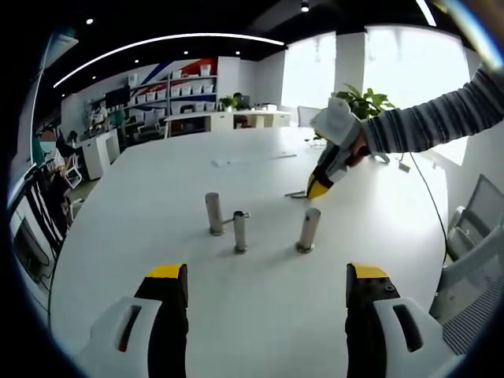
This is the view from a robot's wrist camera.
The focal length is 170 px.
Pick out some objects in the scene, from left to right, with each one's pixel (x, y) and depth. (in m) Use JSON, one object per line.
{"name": "white storage bin", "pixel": [175, 92], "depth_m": 3.585}
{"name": "white storage bin", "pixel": [176, 109], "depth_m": 3.833}
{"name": "white storage bin", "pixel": [186, 90], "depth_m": 3.704}
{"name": "white storage bin", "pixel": [198, 106], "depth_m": 4.089}
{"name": "white storage bin", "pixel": [205, 69], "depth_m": 3.656}
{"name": "white storage bin", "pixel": [207, 89], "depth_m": 3.979}
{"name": "silver metal cylinder", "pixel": [216, 227], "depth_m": 0.237}
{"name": "white cabinet", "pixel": [220, 121], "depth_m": 2.560}
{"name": "green potted plant", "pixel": [228, 102], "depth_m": 2.854}
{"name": "silver metal cylinder", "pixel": [239, 216], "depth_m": 0.187}
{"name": "silver metal cylinder", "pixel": [305, 245], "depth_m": 0.216}
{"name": "green potted plant", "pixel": [368, 105], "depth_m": 0.625}

